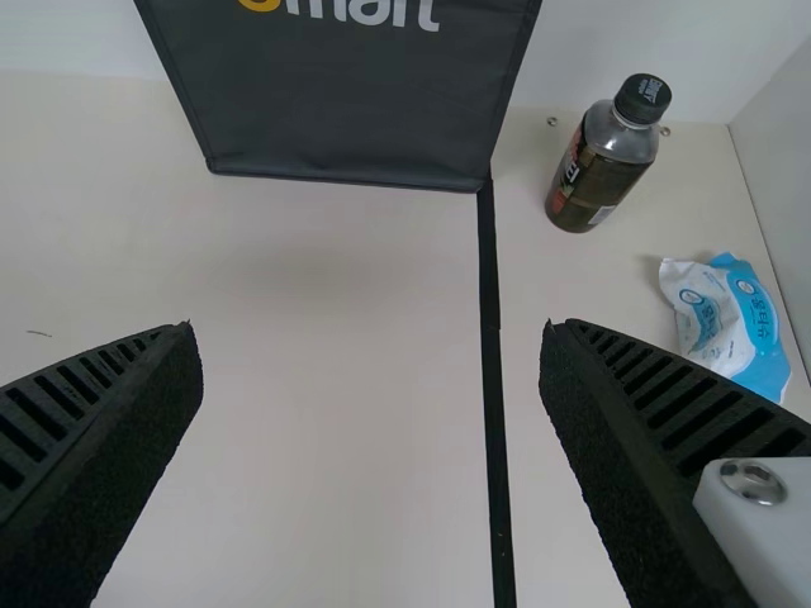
(1) Could you tell me the width of the dark bottle at [602, 158], in cm? Reply in plain English.
Solution: 6.9cm or so.
(2) The dark bottle at [602, 158]: how long, in cm? Reply in plain English.
Solution: close to 16.7cm
(3) Measure the dark bottle at [602, 158] to the blue-white packet at [729, 317], straight line. [cm] Reply in plain English.
Solution: ~17.5cm
(4) Find the depth of the blue-white packet at [729, 317]. [cm] Reply in plain English.
Solution: The depth is 42.6cm.
(5) From this vantage point, how far off is the dark bottle at [602, 158], in cm? Reply in plain English.
Solution: Depth: 42.3cm.
